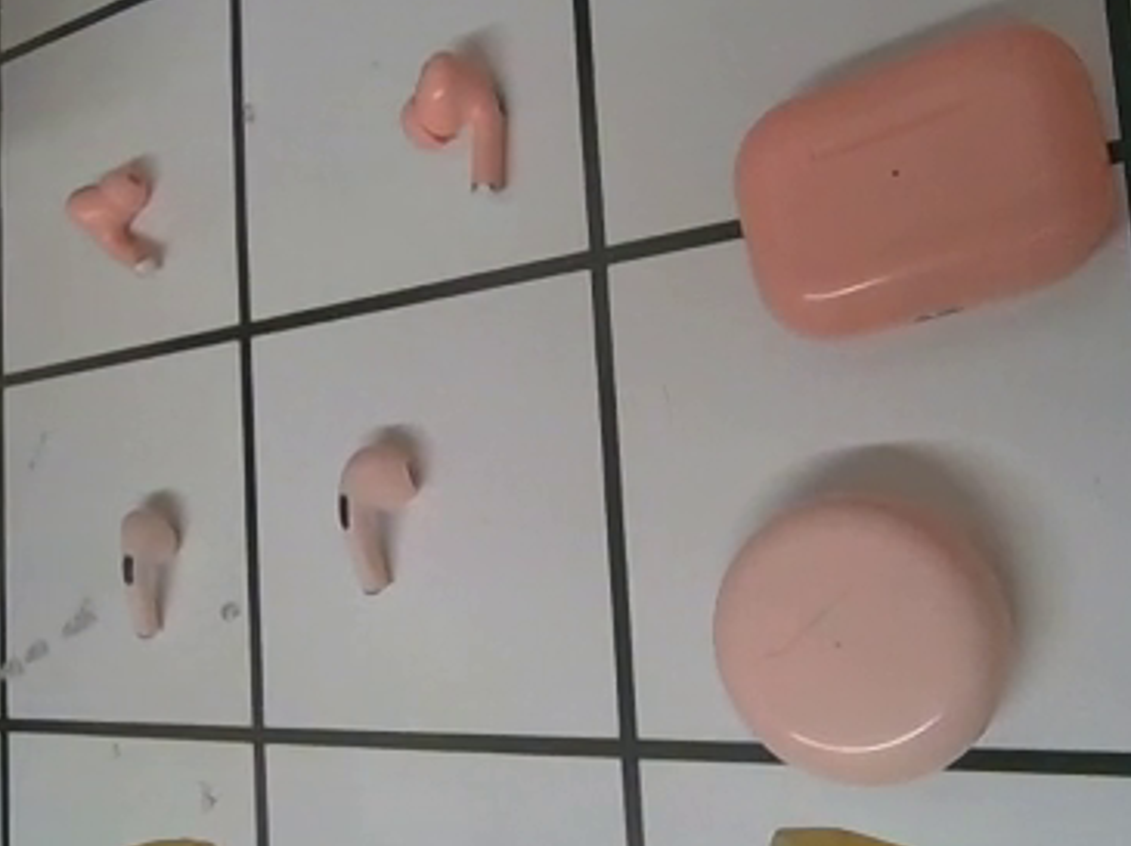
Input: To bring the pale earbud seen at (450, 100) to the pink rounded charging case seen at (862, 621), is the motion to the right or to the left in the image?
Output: Right.
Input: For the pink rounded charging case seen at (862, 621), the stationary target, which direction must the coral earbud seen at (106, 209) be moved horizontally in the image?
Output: Right.
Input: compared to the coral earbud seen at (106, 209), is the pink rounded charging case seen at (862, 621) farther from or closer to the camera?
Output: Closer.
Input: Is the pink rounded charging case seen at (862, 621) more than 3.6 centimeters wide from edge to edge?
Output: Yes.
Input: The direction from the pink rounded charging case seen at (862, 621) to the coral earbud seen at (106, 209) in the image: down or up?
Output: Up.
